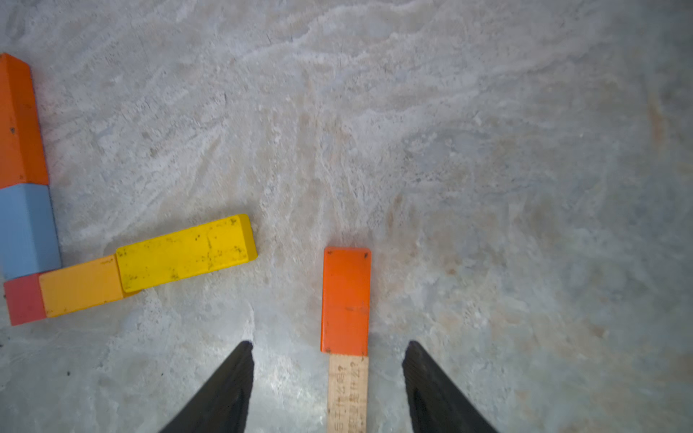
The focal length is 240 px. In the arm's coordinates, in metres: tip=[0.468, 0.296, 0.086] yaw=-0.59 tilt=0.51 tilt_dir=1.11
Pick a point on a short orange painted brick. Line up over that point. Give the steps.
Short orange painted brick: pixel (345, 300)
Going straight down, the gripper lands at: (338, 308)
Gap right in the picture ≈ 0.004 m
Gap up in the picture ≈ 0.004 m
Picture right, in the arm's axes = (cos(yaw), sin(yaw)) = (cos(-0.59), sin(-0.59)) = (0.831, -0.556)
Picture up, in the arm's axes = (-sin(yaw), cos(yaw)) = (0.556, 0.831)
Move = gap right × picture right + gap up × picture up = 0.004 × (0.831, -0.556) + 0.004 × (0.556, 0.831) = (0.006, 0.001) m
New position = tip + move = (0.468, 0.296) + (0.006, 0.001) = (0.474, 0.297) m
Length of the move = √(0.006² + 0.001²) = 0.006 m
Lined up already (within 0.02 m)? 0.006 < 0.02, so yes
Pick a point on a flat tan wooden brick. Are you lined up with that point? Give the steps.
Flat tan wooden brick: pixel (347, 394)
Going straight down, the gripper lands at: (338, 308)
Gap right in the picture ≈ 0.006 m
Gap up in the picture ≈ -0.049 m
Picture right, in the arm's axes = (cos(yaw), sin(yaw)) = (cos(-0.59), sin(-0.59)) = (0.831, -0.556)
Picture up, in the arm's axes = (-sin(yaw), cos(yaw)) = (0.556, 0.831)
Move = gap right × picture right + gap up × picture up = 0.006 × (0.831, -0.556) + (-0.049) × (0.556, 0.831) = (-0.022, -0.044) m
New position = tip + move = (0.468, 0.296) + (-0.022, -0.044) = (0.446, 0.252) m
Length of the move = √((-0.022)² + (-0.044)²) = 0.049 m
Lined up (within 0.02 m)? 0.049 ≥ 0.02, so no
